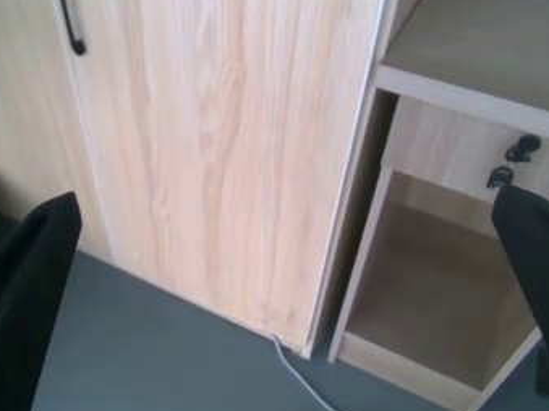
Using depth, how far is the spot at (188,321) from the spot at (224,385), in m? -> It comes to 0.164 meters.
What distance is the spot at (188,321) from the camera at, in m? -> Its depth is about 1.136 meters.
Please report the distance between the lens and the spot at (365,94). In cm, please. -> About 62.6 centimeters.
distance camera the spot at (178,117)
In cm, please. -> I'd estimate 76.4 centimeters.
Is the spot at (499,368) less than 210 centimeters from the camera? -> yes
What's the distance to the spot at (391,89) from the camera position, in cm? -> About 60.5 centimeters.
